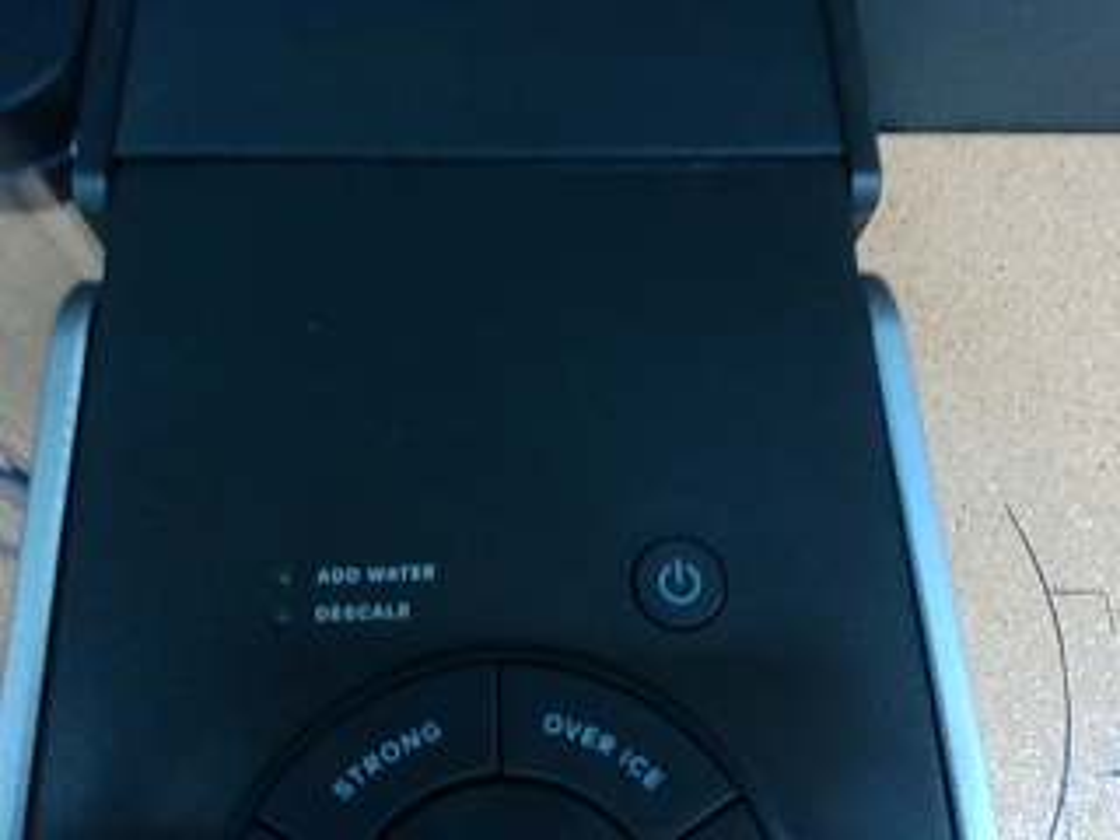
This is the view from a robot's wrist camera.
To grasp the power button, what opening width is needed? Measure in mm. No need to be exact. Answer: Close to 11 mm.
